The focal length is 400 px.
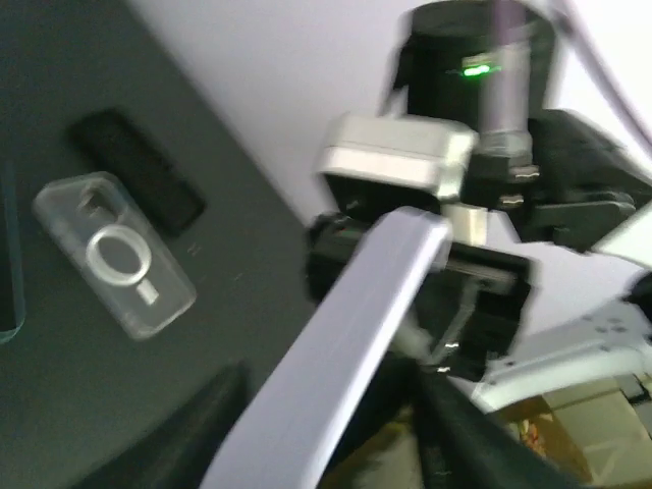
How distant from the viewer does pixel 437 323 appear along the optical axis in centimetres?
15.1

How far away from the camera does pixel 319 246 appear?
0.569ft

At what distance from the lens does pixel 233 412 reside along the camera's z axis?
0.272 feet

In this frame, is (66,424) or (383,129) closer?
(383,129)

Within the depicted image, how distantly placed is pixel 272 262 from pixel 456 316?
1.389 ft

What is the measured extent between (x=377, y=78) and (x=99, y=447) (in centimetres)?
58.7

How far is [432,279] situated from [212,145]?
49.8cm

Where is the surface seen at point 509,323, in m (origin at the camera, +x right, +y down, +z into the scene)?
(0.080, 0.033, 0.175)

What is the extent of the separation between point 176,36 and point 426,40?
63.0 centimetres

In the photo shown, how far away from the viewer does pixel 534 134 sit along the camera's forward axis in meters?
0.218

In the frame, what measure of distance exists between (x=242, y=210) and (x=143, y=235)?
0.594 feet

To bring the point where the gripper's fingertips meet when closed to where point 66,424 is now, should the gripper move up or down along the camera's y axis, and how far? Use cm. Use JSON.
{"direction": "down", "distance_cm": 8.7}

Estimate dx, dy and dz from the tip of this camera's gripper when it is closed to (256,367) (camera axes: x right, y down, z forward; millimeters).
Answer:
(-78, 97, 337)

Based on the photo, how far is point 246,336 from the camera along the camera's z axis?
44.3 cm

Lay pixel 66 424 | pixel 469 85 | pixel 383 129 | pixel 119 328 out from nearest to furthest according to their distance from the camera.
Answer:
1. pixel 383 129
2. pixel 469 85
3. pixel 66 424
4. pixel 119 328

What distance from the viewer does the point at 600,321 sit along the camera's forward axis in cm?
39.5

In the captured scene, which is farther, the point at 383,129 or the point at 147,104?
the point at 147,104

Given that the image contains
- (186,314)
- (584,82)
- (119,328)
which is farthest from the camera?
(584,82)

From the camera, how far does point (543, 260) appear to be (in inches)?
27.47

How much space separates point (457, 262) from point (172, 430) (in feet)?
0.438

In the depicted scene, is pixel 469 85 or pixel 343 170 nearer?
pixel 343 170

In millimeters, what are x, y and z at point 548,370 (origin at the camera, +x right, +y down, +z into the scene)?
(221, 123, 396)

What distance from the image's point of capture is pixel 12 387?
0.253m

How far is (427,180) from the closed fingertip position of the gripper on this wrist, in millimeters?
63

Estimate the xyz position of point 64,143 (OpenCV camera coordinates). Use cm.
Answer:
(-25.0, -9.9, 37.6)

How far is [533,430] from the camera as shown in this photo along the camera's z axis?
294.9 cm

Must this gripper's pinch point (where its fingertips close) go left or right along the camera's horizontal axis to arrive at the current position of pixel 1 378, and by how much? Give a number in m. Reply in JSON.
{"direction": "left", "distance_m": 0.208}
